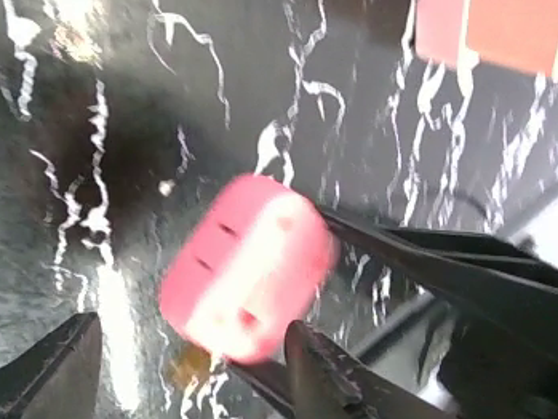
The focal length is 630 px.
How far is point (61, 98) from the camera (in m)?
0.183
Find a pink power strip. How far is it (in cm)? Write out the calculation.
Location: (248, 274)
Edges: (200, 346), (300, 196)
Apparent size = sqrt((300 - 200)^2 + (346 - 196)^2) = 180 px
Physical size ≈ 5.8 cm
Depth = focal length * physical size / apparent size = 630 * 5.8 / 180 = 20.3 cm
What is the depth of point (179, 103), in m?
0.217
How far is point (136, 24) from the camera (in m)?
0.190
